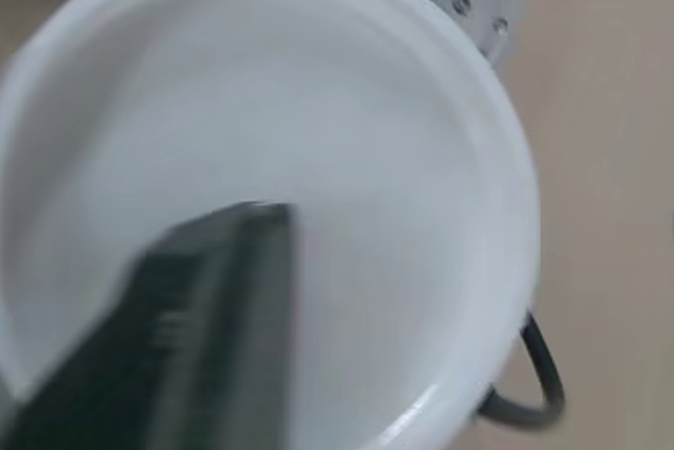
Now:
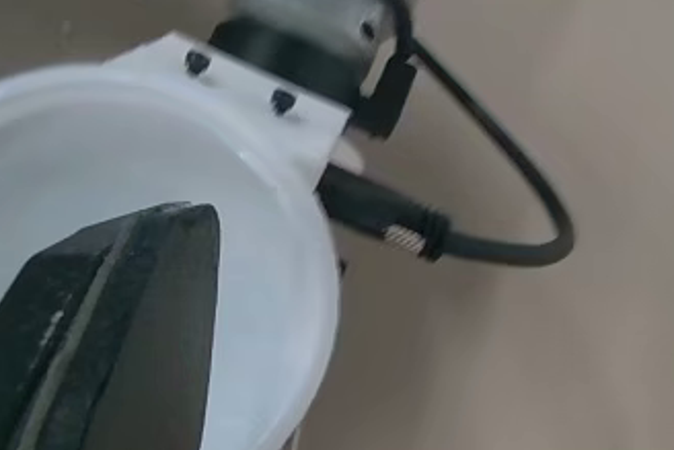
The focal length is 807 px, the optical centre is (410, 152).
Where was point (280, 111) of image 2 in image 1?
moved
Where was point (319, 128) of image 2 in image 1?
moved
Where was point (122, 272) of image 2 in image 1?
on the gripper
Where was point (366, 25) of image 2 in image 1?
moved
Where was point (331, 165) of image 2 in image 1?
moved
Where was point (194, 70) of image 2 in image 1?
moved
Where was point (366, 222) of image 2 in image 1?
moved
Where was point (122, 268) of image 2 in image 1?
on the gripper
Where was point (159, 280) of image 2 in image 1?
on the gripper
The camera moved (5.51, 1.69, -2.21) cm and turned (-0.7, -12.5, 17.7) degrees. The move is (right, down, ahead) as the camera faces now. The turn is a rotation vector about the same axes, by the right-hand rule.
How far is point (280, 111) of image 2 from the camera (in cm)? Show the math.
Same point in image 1: it moved, so can't triangulate
Depth ≈ 17.7 cm
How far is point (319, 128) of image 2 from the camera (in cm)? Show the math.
Same point in image 1: it moved, so can't triangulate
Depth ≈ 18.0 cm
